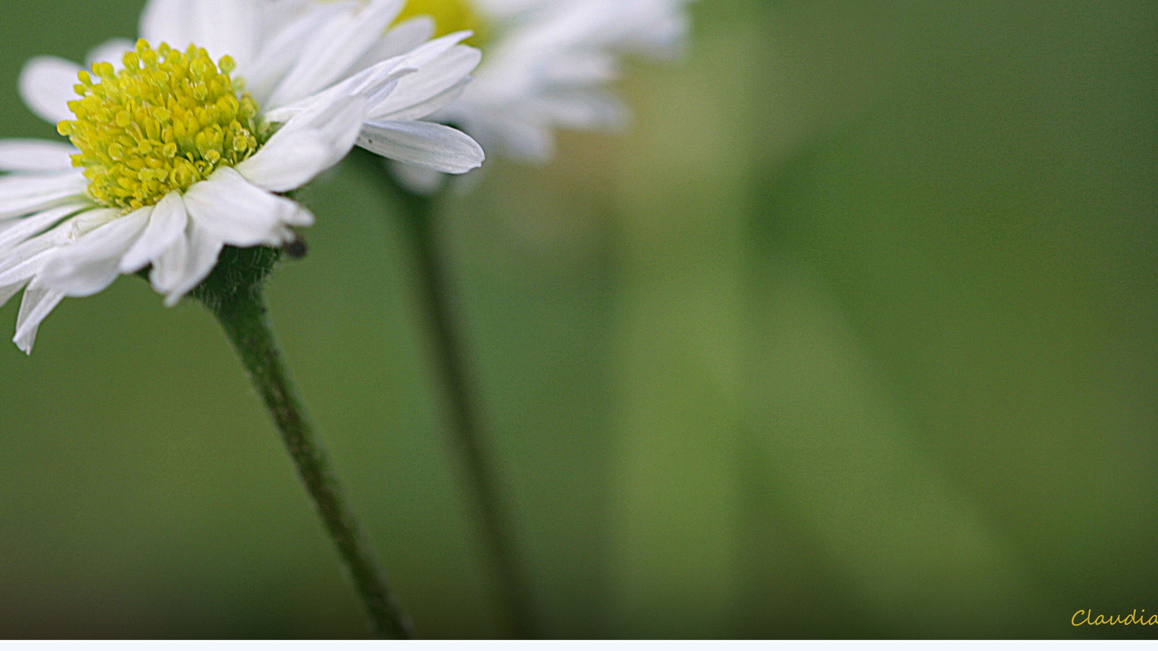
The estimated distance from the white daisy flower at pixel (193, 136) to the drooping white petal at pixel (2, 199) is 0.008 meters.
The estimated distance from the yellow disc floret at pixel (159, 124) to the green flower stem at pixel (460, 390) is 0.023 meters.
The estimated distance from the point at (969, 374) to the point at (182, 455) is 0.056 meters.
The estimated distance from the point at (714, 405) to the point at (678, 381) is 0.003 meters.
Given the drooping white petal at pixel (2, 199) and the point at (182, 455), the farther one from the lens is the point at (182, 455).
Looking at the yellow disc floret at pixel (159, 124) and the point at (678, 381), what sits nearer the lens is the yellow disc floret at pixel (159, 124).
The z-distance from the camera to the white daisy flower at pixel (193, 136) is 0.054 meters.
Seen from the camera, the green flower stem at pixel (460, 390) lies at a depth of 0.070 meters.
